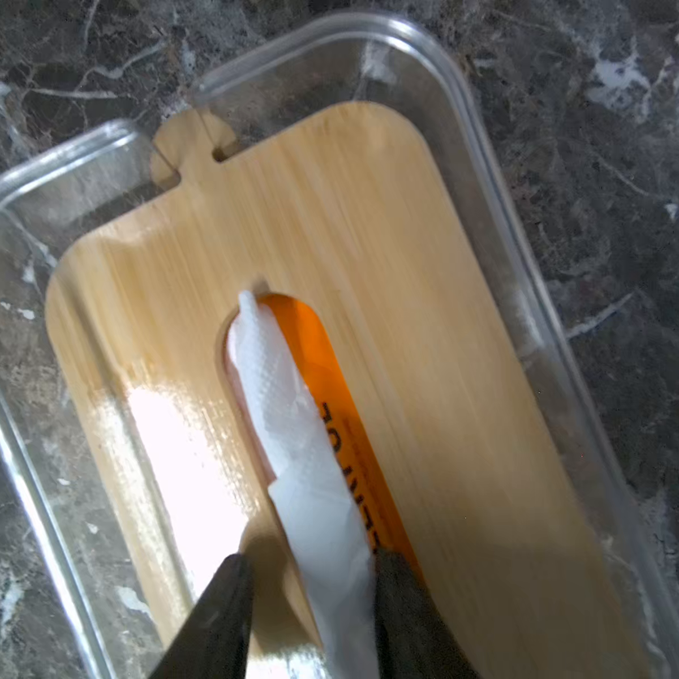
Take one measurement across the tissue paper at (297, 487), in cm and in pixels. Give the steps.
Real size ≈ 1.8 cm
Edges: (271, 497), (341, 473)
Apparent size = √((341 − 271)² + (497 − 473)²) = 74 px
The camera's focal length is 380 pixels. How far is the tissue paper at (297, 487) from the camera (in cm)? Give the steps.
Distance = focal length × real size / apparent size = 380 × 1.8 / 74 = 9.2 cm
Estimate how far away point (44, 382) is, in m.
0.191
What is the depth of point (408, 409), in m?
0.094
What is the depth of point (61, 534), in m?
0.189
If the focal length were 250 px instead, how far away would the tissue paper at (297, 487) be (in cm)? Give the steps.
Distance = focal length × real size / apparent size = 250 × 1.8 / 74 = 6.1 cm
